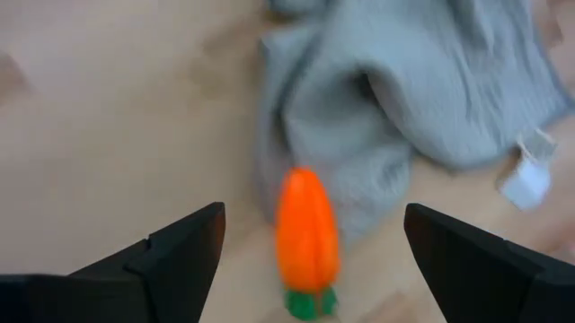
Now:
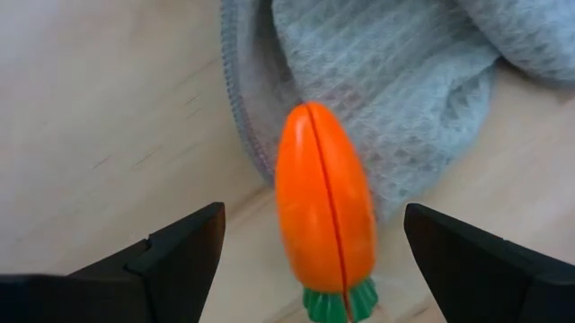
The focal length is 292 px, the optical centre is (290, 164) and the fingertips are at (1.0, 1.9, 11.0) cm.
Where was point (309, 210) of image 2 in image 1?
[298, 236]
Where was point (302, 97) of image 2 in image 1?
[297, 165]
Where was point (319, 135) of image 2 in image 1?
[308, 190]
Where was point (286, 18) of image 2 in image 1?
[292, 116]
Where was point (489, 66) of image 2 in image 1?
[407, 153]
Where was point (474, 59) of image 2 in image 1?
[399, 149]
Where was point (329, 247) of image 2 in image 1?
[310, 259]
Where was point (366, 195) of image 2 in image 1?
[334, 228]
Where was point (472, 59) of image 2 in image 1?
[397, 149]
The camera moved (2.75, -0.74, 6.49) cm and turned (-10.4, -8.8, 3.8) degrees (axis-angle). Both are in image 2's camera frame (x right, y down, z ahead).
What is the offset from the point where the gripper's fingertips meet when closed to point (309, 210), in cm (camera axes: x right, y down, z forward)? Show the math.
Match in image 1: (298, 236)
Lens distortion: small
Without the rotation = (298, 236) rotated by (10.4, 8.8, -3.8) degrees = (346, 180)
Shift in x = 346 − 309 = 37 px
Pixels from centre = 346 − 290 = 56 px
Depth = (focal length × move right − pixels from centre × move ahead) / shift = (292 × 2.75 − 56 × 6.49) / 37 = (803 − 363.44) / 37 = 439.56 / 37 = 11.9 cm
Right of the camera = (x − centre x) × depth / focal length = (309 − 290) × 11.9 / 292 = 0.8 cm
Down from the camera = (y − centre y) × depth / focal length = (210 − 164) × 11.9 / 292 = 1.9 cm
Offset = (right, down, depth) − fingertips = (0.8, 1.9, 11.9) − (1.0, 1.9, 11.0) = (-0.2, 0.0, 0.9) cm
Between the fingers? maybe
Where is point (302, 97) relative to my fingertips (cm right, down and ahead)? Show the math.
Match in image 1: (297, 165)
Lens distortion: small
Without the rotation = (297, 165) rotated by (10.4, 8.8, -3.8) degrees = (341, 109)
Shift in x = 341 − 302 = 39 px
Pixels from centre = 341 − 290 = 51 px
Depth = (focal length × move right − pixels from centre × move ahead) / shift = (292 × 2.75 − 51 × 6.49) / 39 = (803 − 330.99) / 39 = 472.01 / 39 = 12.1 cm
Right of the camera = (x − centre x) × depth / focal length = (302 − 290) × 12.1 / 292 = 0.5 cm
Down from the camera = (y − centre y) × depth / focal length = (97 − 164) × 12.1 / 292 = -2.8 cm
Offset = (right, down, depth) − fingertips = (0.5, -2.8, 12.1) − (1.0, 1.9, 11.0) = (-0.5, -4.7, 1.1) cm
Between the fingers? no
